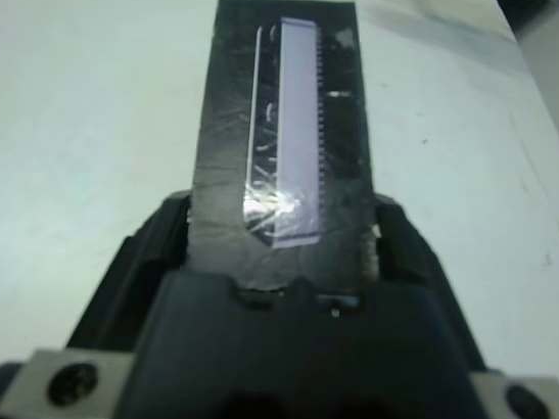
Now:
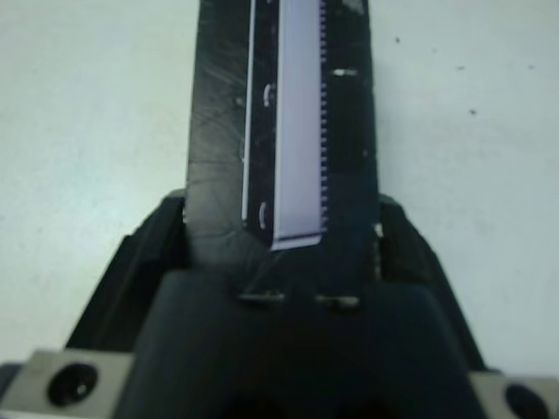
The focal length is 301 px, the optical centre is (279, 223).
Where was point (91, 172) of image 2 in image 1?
[157, 102]
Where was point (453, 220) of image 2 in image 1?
[403, 201]
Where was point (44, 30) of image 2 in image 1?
[138, 9]
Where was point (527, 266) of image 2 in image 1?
[448, 241]
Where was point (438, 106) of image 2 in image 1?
[399, 135]
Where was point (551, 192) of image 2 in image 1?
[466, 203]
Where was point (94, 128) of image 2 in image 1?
[165, 77]
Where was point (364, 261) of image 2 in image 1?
moved
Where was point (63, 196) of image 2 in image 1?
[133, 111]
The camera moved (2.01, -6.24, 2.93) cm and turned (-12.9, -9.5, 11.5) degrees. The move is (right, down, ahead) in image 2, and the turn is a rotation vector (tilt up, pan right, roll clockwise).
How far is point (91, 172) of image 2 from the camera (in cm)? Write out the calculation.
In image 1: (157, 102)
Lens distortion: small
Without the rotation = (157, 102) rotated by (12.9, 9.5, -11.5) degrees = (172, 50)
Disparity in y = 50 − 172 = -122 px
Pixels from centre = 50 − 223 = -173 px
Depth = (focal length × move down − pixels from centre × move ahead) / disparity = (301 × (-6.24) − (-173) × 2.93) / (-122) = (-1878.24 − (-506.89)) / (-122) = -1371.35 / (-122) = 11.2 cm
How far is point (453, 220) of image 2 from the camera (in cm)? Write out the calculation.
In image 1: (403, 201)
Lens distortion: small
Without the rotation = (403, 201) rotated by (12.9, 9.5, -11.5) degrees = (460, 91)
Disparity in y = 91 − 220 = -129 px
Pixels from centre = 91 − 223 = -132 px
Depth = (focal length × move down − pixels from centre × move ahead) / disparity = (301 × (-6.24) − (-132) × 2.93) / (-129) = (-1878.24 − (-386.76)) / (-129) = -1491.48 / (-129) = 11.6 cm
